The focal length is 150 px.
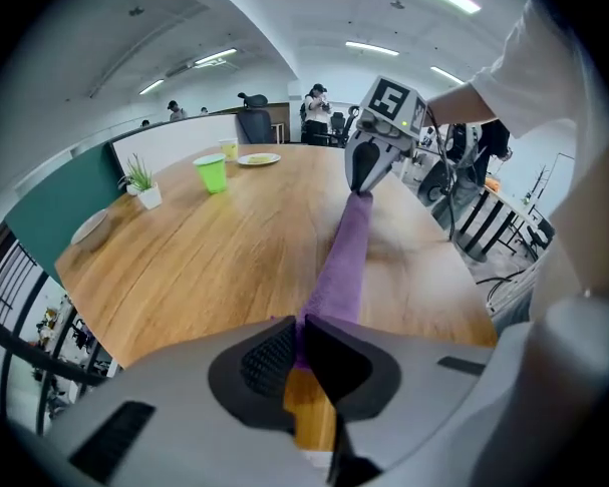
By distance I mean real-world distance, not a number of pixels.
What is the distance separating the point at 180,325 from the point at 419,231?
15.04 inches

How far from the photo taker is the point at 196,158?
571 millimetres

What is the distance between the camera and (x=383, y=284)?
0.165 meters

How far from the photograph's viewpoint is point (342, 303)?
13.1 centimetres

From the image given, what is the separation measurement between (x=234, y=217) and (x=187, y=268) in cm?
11.5

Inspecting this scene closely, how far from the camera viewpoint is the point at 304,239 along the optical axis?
0.698ft

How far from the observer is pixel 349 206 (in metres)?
0.242

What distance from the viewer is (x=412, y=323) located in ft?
0.428

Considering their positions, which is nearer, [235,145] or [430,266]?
[430,266]

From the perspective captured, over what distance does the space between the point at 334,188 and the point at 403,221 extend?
0.558ft

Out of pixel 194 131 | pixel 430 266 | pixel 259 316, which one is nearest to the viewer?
pixel 259 316

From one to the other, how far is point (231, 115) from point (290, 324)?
145.9cm

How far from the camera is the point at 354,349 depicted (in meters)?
0.063

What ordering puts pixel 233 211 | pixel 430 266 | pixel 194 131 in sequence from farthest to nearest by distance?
1. pixel 194 131
2. pixel 233 211
3. pixel 430 266

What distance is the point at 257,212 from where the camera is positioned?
256mm

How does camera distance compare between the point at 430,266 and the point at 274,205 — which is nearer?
the point at 430,266

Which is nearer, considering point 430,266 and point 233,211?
point 430,266

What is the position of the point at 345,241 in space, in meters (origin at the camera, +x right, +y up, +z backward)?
(0.051, 0.002, -0.184)

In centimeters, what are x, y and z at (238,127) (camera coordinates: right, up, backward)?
(-56.0, 99.6, -103.7)

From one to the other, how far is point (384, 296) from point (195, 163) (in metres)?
0.410

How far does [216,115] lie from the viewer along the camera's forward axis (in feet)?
2.471

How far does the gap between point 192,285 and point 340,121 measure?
5014mm

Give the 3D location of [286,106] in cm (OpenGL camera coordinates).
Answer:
(-53.7, 434.0, -377.4)
